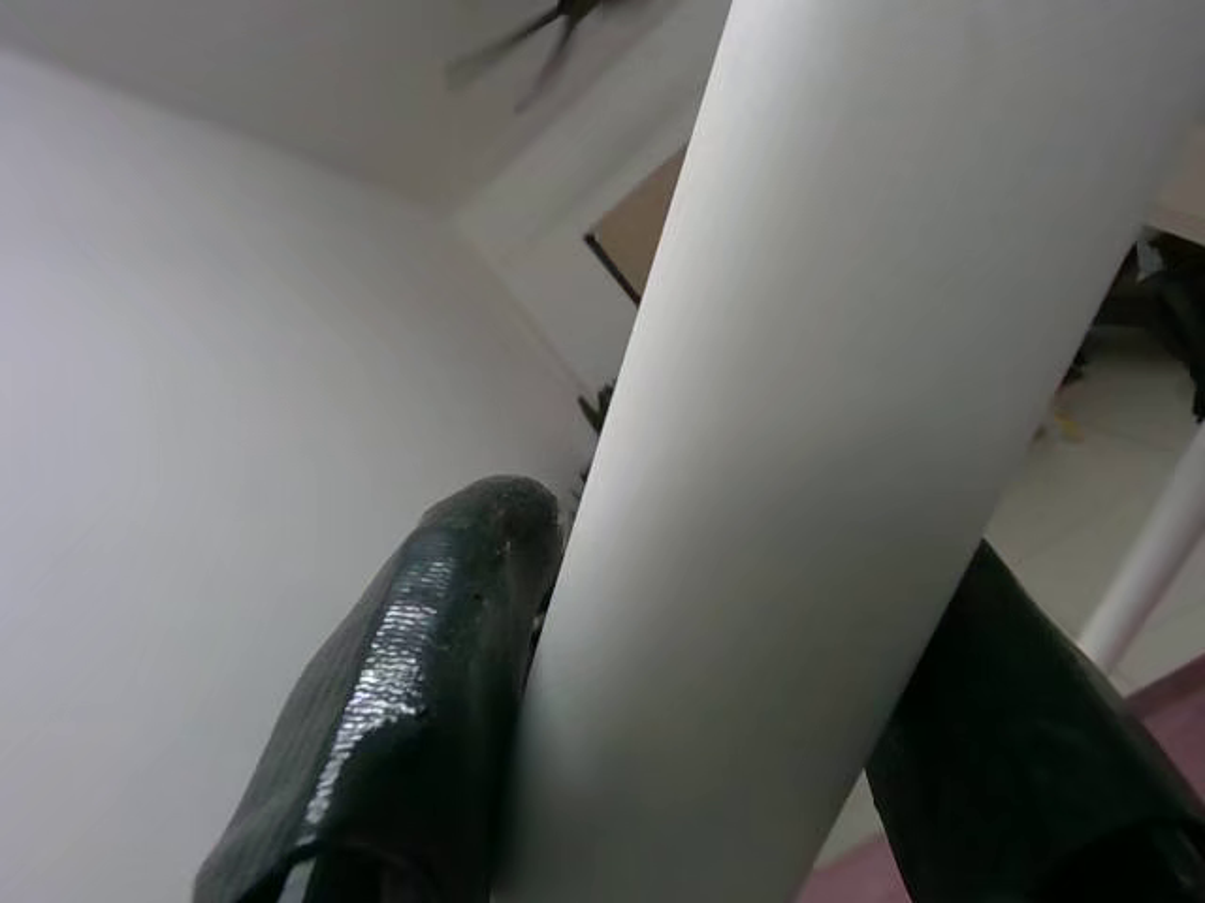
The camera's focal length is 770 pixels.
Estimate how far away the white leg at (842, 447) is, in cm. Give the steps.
Actual span ≈ 3.2 cm
Edges: (619, 380), (999, 495)
Span in the image = √((999 - 619)² + (495 - 380)²) = 397 px
Distance from the camera = focal length × actual span / span in the image = 770 × 3.2 / 397 = 6.2 cm
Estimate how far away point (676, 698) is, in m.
0.06
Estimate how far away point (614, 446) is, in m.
0.06
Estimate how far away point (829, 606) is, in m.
0.06
